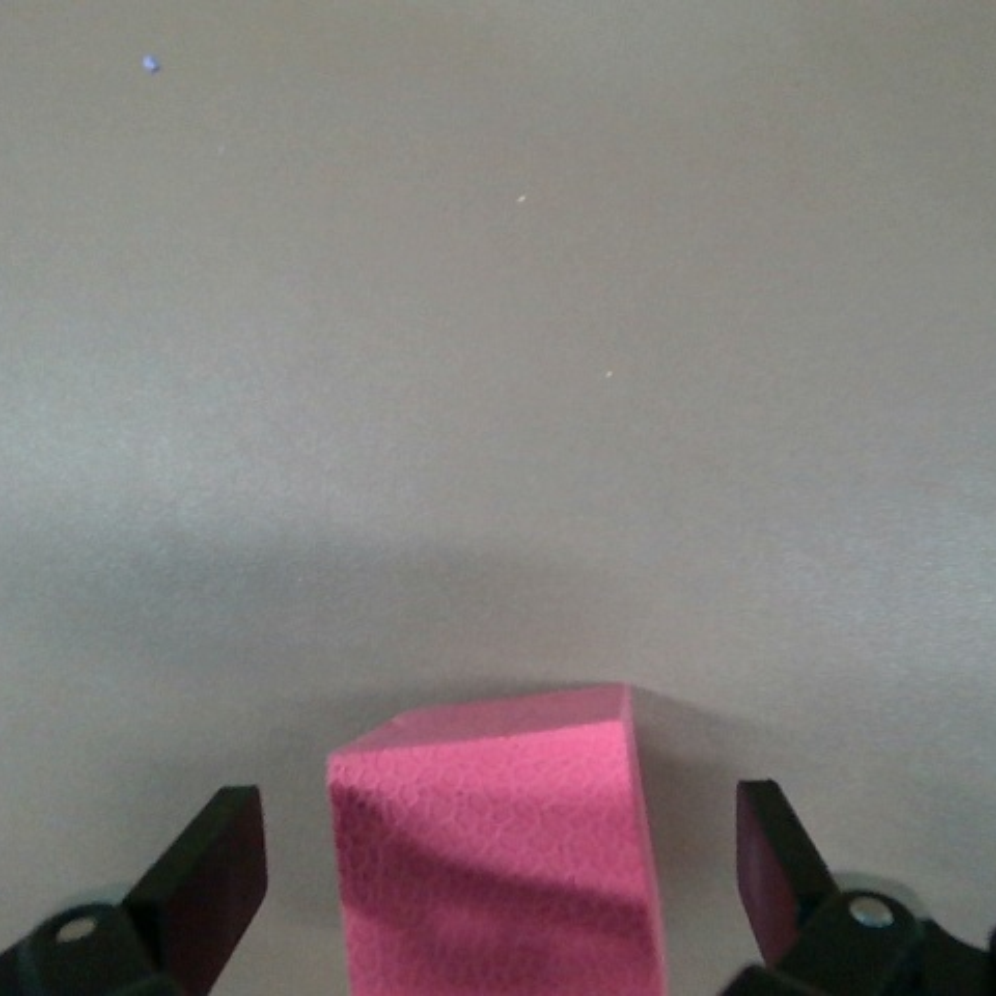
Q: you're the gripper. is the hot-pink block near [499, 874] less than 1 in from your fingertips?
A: yes
